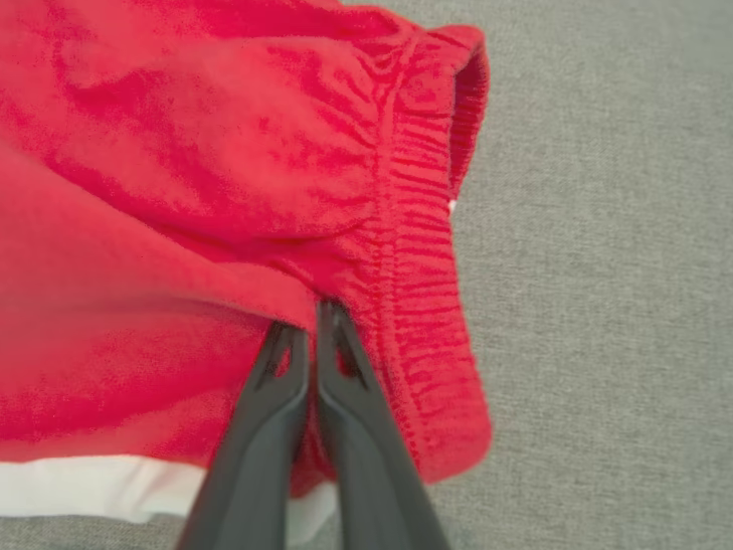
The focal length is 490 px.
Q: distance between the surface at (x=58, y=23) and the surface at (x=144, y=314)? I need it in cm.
They're about 9.7 centimeters apart.
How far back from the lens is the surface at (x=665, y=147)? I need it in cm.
22.3 centimeters.
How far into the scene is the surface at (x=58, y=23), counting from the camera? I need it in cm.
13.9 centimeters, roughly.
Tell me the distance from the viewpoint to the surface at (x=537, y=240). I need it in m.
The depth is 0.199 meters.
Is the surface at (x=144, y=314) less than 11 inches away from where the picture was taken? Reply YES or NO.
YES
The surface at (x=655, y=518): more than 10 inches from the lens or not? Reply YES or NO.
NO
